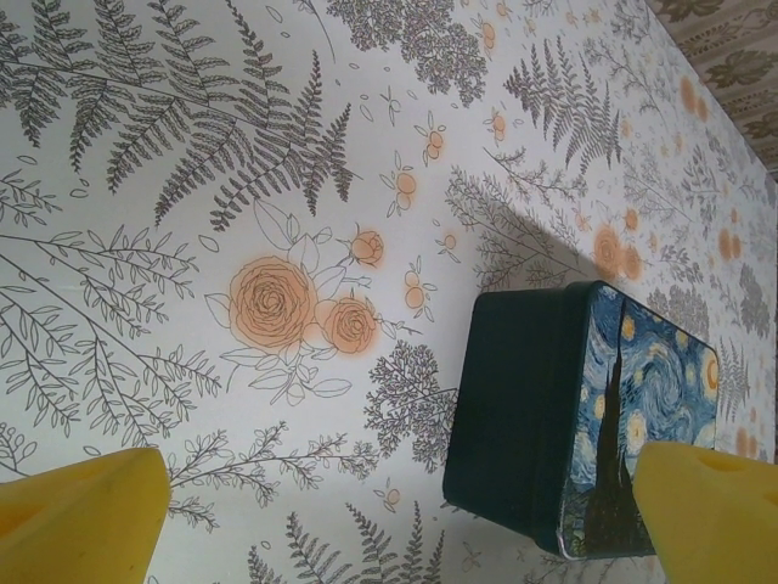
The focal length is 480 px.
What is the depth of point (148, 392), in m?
0.173
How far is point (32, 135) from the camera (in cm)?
15.5
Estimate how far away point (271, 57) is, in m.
0.210
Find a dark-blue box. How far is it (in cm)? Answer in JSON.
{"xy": [547, 415], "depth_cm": 22.1}
